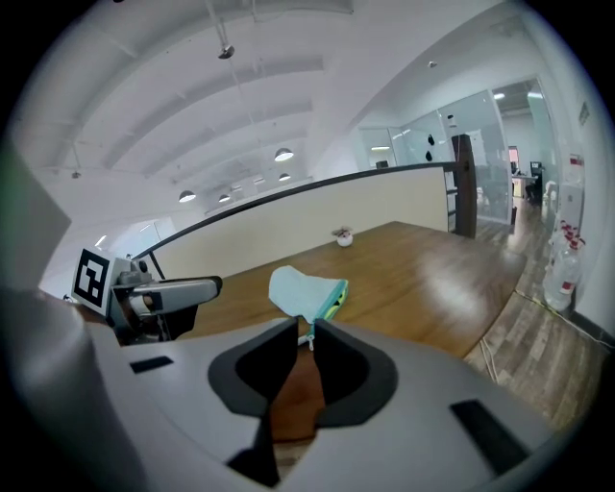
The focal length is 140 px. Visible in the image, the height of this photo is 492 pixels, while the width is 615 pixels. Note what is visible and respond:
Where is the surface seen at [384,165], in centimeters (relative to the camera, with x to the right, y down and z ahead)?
(124.0, -131.8, 204.7)

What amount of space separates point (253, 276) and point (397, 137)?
15.434 feet

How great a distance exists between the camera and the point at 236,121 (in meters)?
2.524

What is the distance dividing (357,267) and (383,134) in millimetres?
4297

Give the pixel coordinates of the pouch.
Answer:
(303, 289)

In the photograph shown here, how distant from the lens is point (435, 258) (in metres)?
0.312

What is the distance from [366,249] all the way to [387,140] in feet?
13.671

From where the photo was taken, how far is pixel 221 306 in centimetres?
40.0

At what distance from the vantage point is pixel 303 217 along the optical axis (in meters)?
0.622

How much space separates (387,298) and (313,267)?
0.268m

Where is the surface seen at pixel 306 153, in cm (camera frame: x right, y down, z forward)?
(-10.3, -284.1, 399.8)

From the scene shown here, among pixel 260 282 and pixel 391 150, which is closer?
pixel 260 282

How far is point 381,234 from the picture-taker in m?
0.580

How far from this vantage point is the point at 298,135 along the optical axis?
340.7cm

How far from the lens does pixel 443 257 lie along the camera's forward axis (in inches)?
12.01

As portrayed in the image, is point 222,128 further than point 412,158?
No

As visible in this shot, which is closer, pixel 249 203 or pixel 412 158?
pixel 249 203

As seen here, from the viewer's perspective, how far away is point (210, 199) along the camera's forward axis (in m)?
4.120
